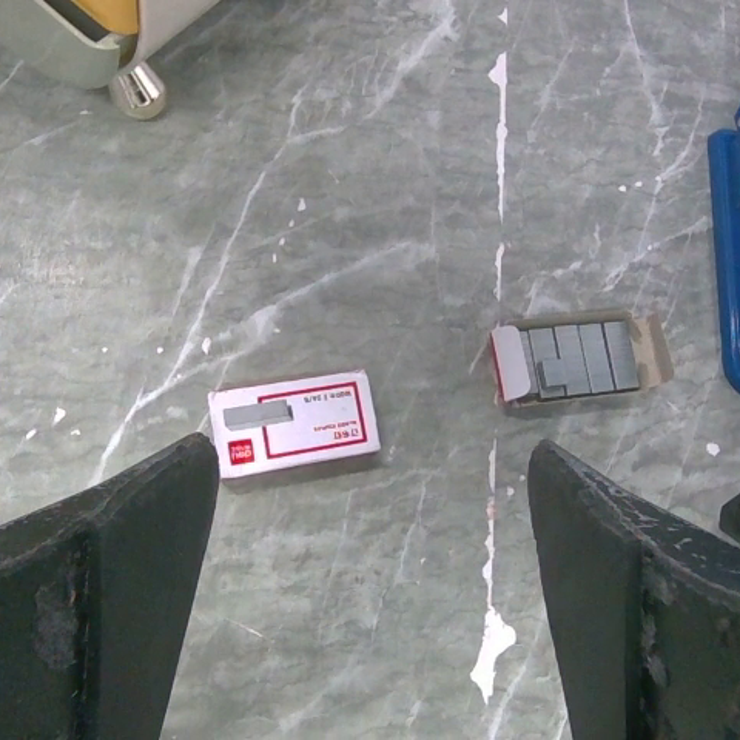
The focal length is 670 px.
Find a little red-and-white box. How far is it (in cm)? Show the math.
Location: (292, 423)
Edge pixels: (287, 381), (300, 465)
Span in the image = √((300 − 287)² + (465 − 381)²) = 85 px
True span ≈ 3.6 cm
Depth = focal length × true span ÷ span in the image = 670 × 3.6 ÷ 85 = 28.4 cm
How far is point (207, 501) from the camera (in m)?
0.14
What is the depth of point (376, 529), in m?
0.30
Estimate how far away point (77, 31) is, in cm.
22.0
